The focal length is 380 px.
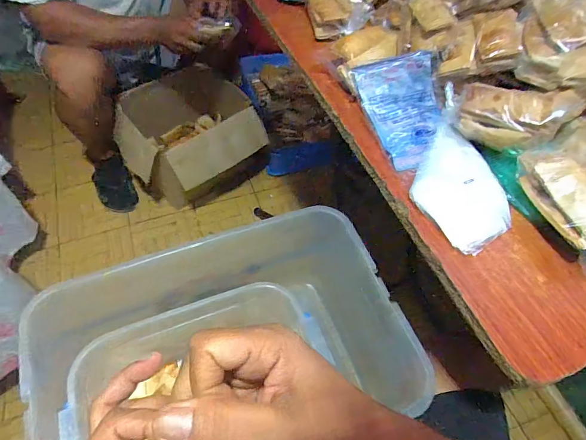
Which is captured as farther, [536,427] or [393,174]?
[536,427]

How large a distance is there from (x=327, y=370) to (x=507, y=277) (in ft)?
0.810

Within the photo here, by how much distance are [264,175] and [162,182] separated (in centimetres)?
33.8

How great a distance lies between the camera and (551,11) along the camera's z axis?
0.427 m

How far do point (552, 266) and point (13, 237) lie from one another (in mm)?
1169

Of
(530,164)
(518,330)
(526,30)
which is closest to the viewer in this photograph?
(518,330)

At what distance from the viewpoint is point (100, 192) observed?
1.217m

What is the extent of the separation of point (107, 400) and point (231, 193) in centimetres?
107.0

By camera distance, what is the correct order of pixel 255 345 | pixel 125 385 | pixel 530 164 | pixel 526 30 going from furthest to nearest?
pixel 526 30 → pixel 530 164 → pixel 125 385 → pixel 255 345

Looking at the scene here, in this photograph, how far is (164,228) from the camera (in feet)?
3.965

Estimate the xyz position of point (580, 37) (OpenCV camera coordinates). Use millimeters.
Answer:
(304, -192, 405)

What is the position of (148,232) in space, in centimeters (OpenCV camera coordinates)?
(-45.4, 4.0, 120.3)

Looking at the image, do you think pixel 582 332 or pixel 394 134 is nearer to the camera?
pixel 582 332

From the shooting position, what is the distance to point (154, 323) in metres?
0.566

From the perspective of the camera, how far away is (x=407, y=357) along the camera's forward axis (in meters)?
0.537

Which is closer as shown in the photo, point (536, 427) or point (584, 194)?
point (584, 194)

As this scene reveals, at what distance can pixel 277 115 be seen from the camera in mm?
1362

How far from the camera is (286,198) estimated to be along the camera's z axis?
1260mm

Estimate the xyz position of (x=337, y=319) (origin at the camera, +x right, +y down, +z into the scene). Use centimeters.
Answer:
(8.6, 19.0, 73.5)

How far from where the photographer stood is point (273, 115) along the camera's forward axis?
136.3 cm

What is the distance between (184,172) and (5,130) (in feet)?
2.438

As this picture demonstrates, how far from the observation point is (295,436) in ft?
0.576

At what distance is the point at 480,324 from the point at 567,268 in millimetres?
109
